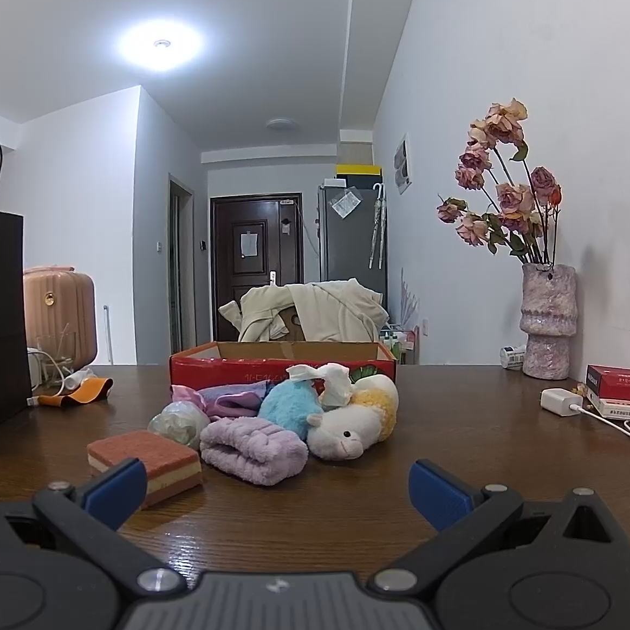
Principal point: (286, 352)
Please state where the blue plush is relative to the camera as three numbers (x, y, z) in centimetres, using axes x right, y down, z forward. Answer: (0.8, 4.0, 42.1)
